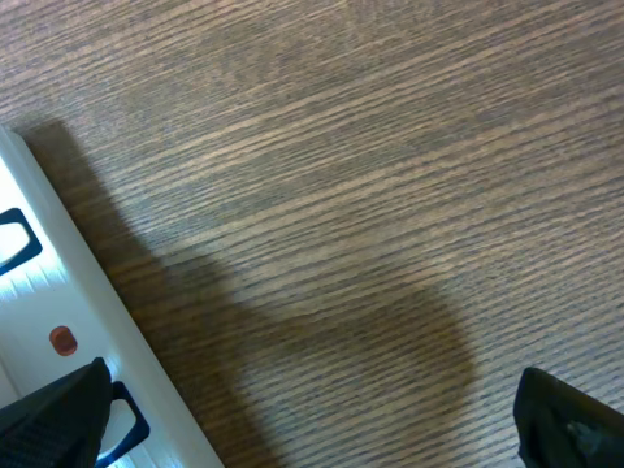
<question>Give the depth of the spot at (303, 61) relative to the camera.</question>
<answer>Maybe 13.0 cm.</answer>
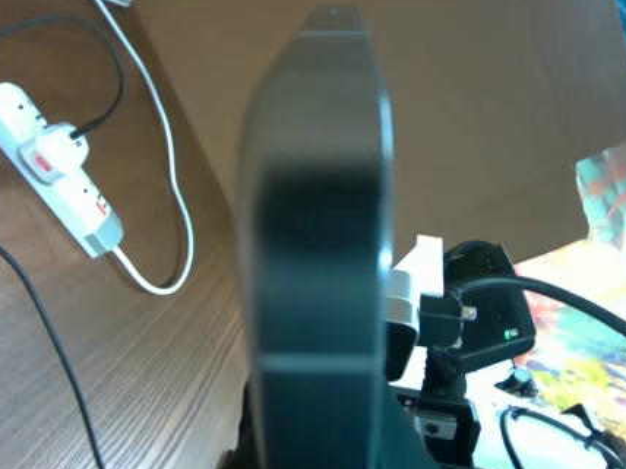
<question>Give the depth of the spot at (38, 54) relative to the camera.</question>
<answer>Maybe 58.9 cm.</answer>
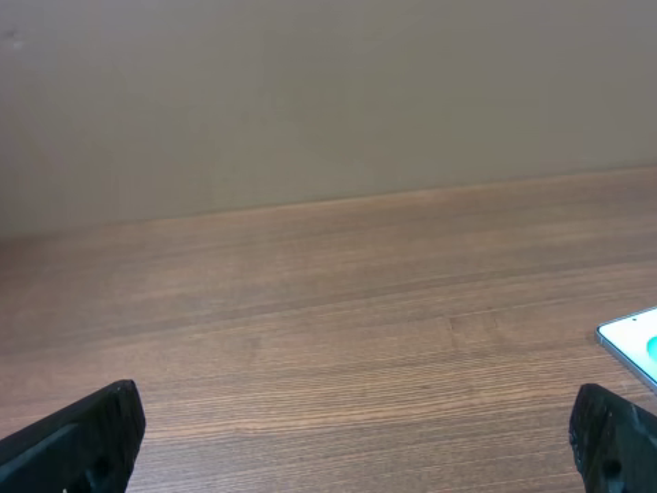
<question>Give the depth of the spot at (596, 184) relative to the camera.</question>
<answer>Maybe 55.8 cm.</answer>
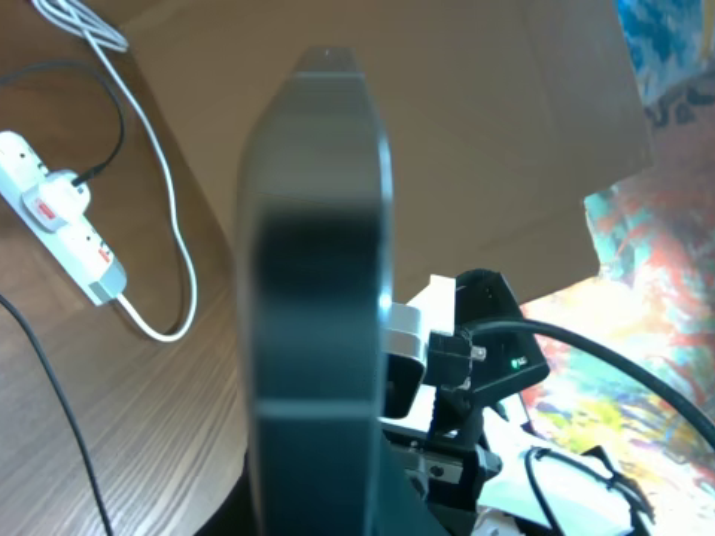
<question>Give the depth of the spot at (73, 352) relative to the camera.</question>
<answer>Maybe 47.9 cm.</answer>
